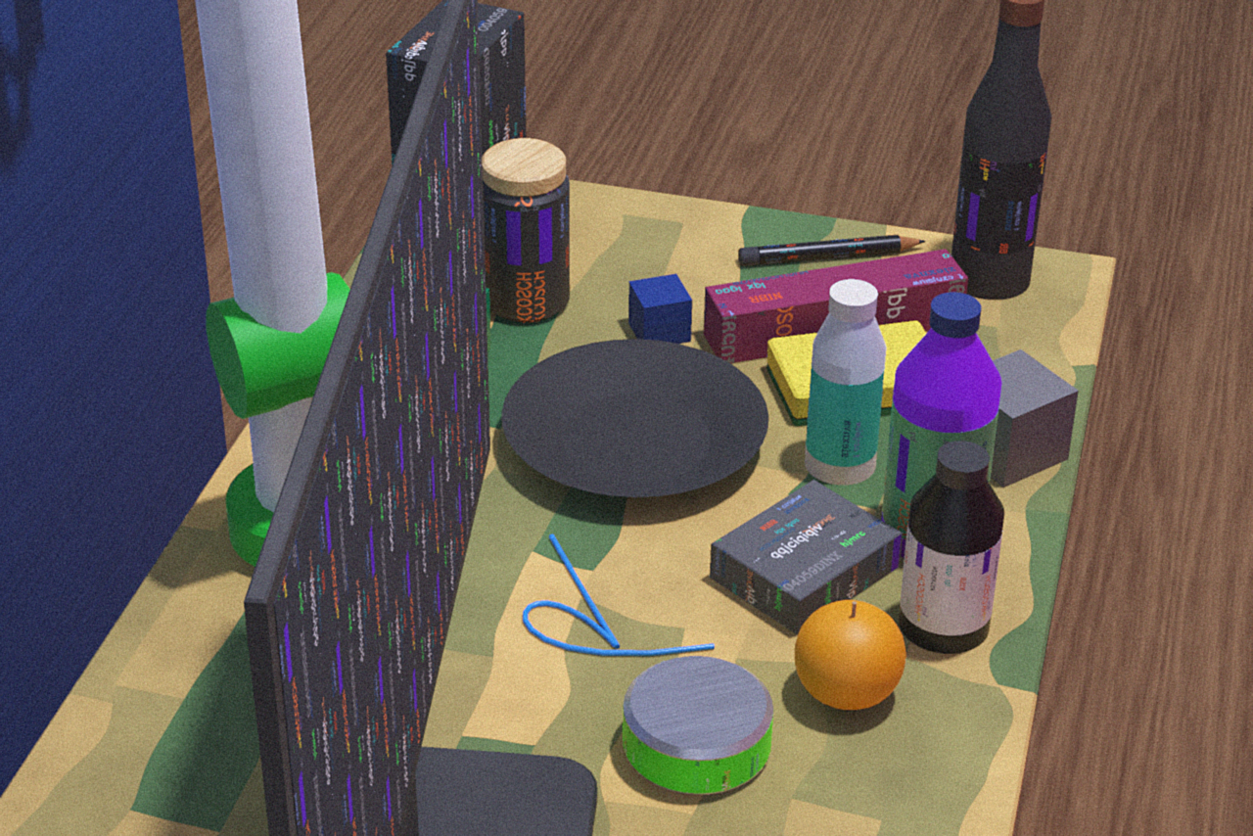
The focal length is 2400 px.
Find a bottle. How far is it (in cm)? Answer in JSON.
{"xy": [939, 402], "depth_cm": 143.9}
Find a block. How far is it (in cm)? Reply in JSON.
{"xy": [1031, 419], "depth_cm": 155.4}
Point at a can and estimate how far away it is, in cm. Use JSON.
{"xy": [697, 724], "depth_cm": 134.1}
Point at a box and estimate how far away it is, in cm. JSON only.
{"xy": [805, 555], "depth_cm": 147.2}
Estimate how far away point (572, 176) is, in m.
3.322
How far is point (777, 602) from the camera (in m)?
1.455
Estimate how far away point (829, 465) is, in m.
1.569
